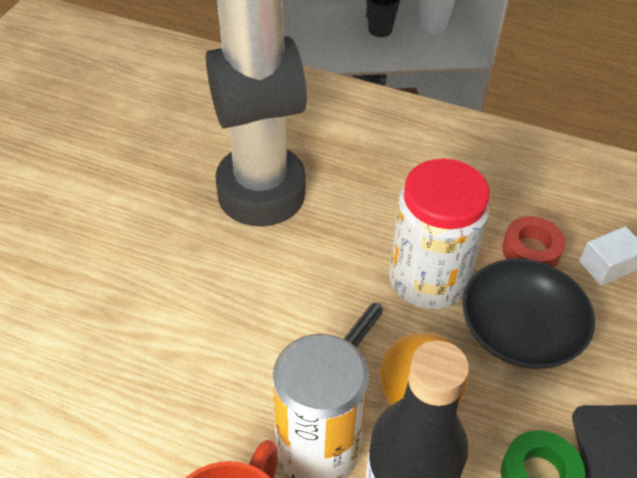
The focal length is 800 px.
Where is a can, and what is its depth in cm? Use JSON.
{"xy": [319, 406], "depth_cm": 52.9}
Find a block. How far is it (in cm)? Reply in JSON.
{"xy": [611, 255], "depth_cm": 73.2}
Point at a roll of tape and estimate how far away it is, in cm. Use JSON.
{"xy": [536, 232], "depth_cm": 77.6}
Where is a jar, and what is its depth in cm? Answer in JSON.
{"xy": [438, 232], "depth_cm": 64.5}
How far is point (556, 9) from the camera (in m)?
2.65
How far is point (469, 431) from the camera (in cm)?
65.2
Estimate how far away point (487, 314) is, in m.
0.72
